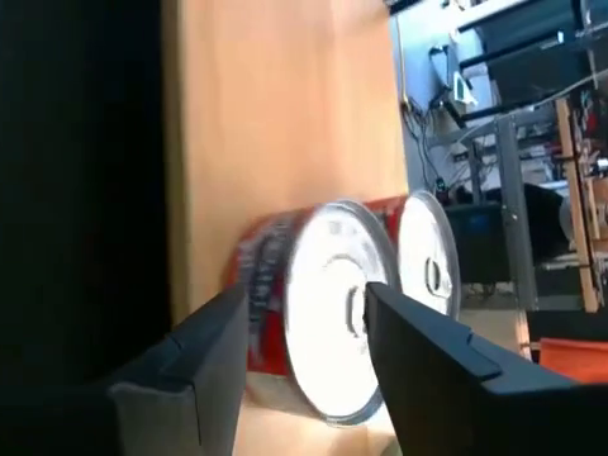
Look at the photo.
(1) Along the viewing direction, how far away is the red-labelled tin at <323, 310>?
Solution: 14.6 cm
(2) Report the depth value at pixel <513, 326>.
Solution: 388.6 cm
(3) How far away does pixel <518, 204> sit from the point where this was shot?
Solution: 252.1 cm
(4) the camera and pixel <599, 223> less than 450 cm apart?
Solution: yes
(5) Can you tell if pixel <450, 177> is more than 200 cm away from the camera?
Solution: yes
